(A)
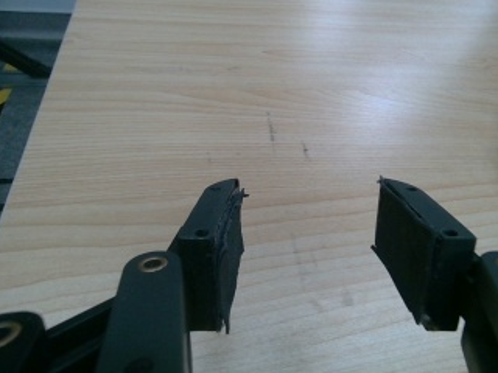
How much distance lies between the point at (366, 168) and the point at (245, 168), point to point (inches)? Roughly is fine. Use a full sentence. The point at (366, 168) and the point at (245, 168) are 3 inches apart.
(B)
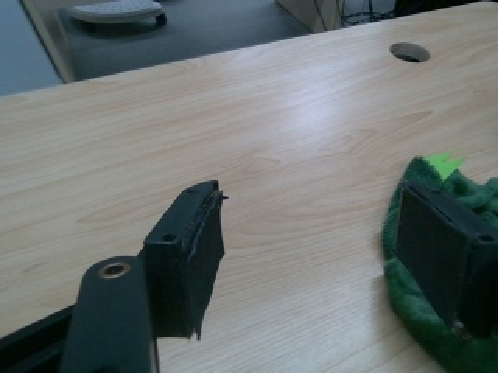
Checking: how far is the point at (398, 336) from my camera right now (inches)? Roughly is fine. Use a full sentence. The z-distance from the camera to the point at (398, 336) is 7 inches.
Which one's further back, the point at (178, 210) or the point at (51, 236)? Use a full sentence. Of the point at (178, 210) and the point at (51, 236), the one farther from the camera is the point at (51, 236).
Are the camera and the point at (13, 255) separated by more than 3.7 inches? Yes.
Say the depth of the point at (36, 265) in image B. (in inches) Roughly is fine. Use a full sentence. The point at (36, 265) in image B appears at a camera distance of 9 inches.
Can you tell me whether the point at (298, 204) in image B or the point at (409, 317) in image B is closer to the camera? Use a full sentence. In the comparison between the point at (298, 204) in image B and the point at (409, 317) in image B, the closer to the camera is the point at (409, 317) in image B.
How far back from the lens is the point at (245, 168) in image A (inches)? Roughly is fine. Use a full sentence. Along the camera's viewing axis, the point at (245, 168) in image A is 8 inches out.
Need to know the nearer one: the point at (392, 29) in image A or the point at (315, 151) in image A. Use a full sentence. Of the point at (392, 29) in image A and the point at (315, 151) in image A, the camera is closer to the point at (315, 151) in image A.
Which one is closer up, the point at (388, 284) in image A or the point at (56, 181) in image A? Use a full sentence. Comparing the point at (388, 284) in image A and the point at (56, 181) in image A, the smaller distance from the camera belongs to the point at (388, 284) in image A.
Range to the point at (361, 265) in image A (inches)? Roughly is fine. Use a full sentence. The z-distance from the camera to the point at (361, 265) in image A is 7 inches.
